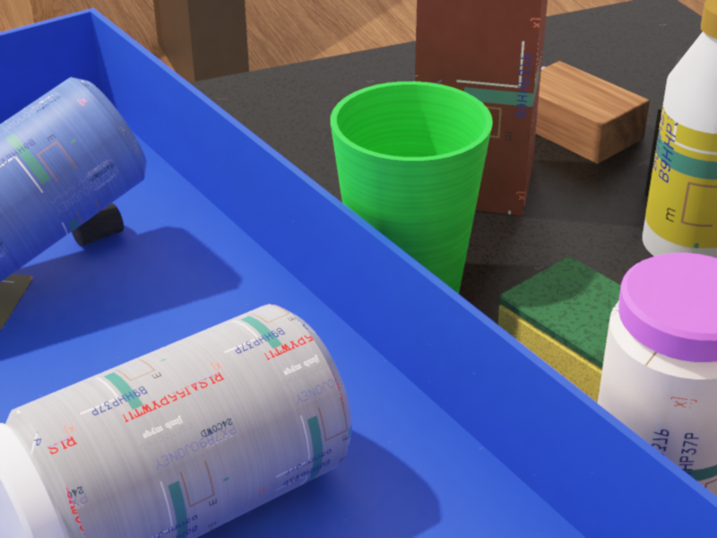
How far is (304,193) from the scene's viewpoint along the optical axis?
65.8 centimetres

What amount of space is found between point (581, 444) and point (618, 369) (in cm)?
3.6

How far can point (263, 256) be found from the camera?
0.721 m

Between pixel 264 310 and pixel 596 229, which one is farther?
pixel 596 229

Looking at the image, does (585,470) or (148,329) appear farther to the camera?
(148,329)

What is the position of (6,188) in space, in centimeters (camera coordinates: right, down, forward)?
(-18.2, -4.2, 63.6)

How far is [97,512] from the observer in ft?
1.568

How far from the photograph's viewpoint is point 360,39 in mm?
2400

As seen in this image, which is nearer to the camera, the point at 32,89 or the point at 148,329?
the point at 148,329

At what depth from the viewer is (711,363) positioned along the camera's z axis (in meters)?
0.494

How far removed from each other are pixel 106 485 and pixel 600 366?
25.0 cm

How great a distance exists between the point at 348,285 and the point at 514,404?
134 mm

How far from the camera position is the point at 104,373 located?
522 millimetres

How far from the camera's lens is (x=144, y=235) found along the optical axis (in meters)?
0.740

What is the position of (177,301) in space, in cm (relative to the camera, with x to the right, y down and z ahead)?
(-10.2, 1.8, 68.6)

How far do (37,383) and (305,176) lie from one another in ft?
0.579

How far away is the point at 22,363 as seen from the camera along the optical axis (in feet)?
2.112
